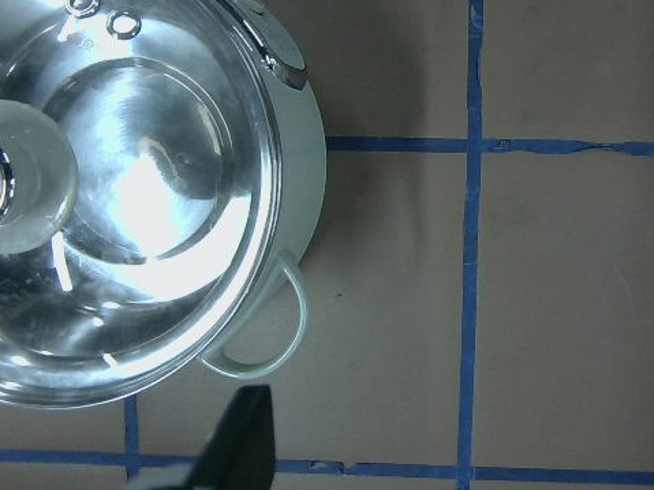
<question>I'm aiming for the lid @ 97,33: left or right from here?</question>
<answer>I'm going with left.</answer>
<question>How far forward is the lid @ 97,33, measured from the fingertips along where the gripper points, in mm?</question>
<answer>I'd say 208 millimetres.</answer>
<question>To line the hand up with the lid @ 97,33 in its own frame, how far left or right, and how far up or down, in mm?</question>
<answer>Move 190 millimetres left and 110 millimetres up.</answer>
